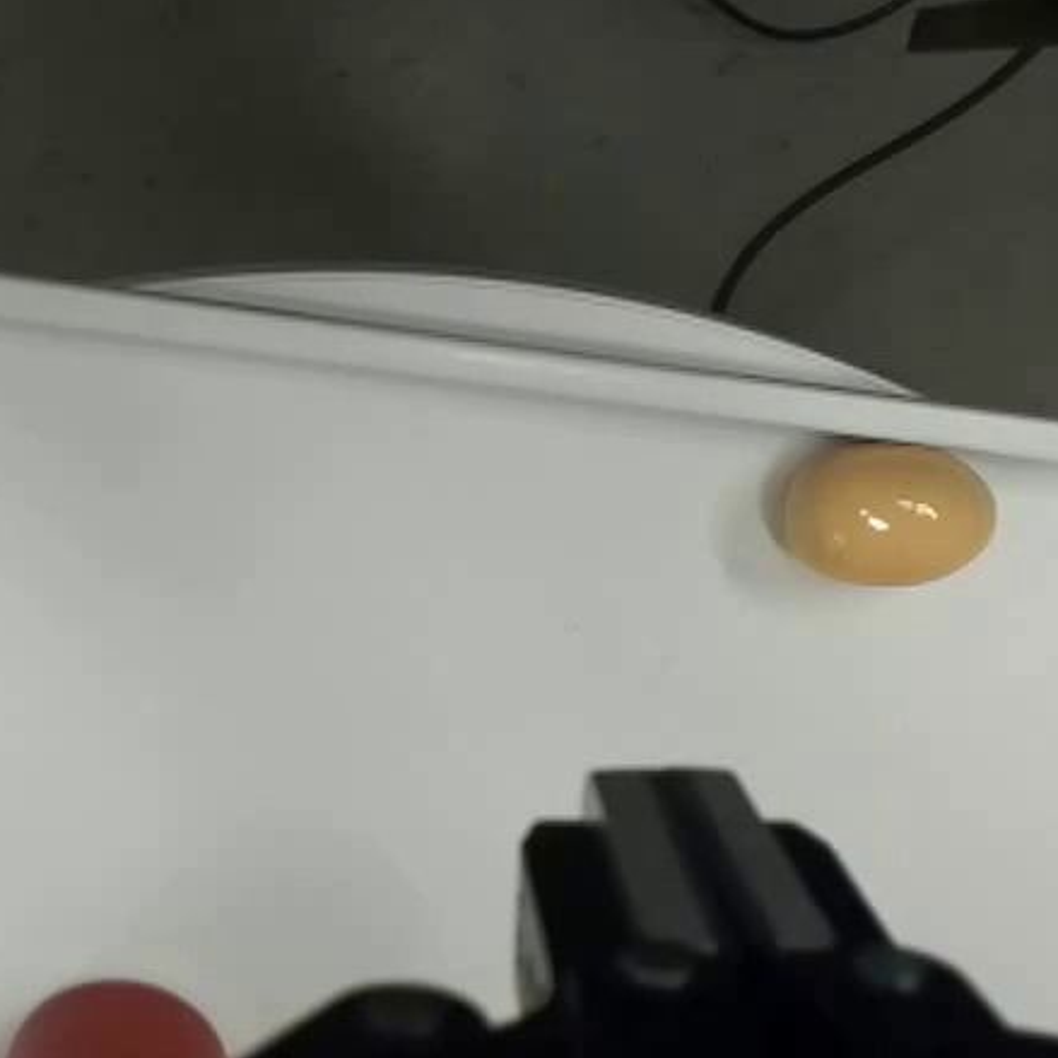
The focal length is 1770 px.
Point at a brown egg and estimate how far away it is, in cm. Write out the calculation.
Location: (883, 504)
Edge pixels: (782, 514), (994, 514)
Apparent size = 994 − 782 = 212 px
True size ≈ 6.3 cm
Depth = focal length × true size ÷ apparent size = 1770 × 6.3 ÷ 212 = 52.6 cm
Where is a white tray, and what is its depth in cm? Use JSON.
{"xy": [102, 618], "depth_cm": 59.6}
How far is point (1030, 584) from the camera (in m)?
0.591
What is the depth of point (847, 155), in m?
1.335
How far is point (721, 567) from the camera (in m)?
0.590
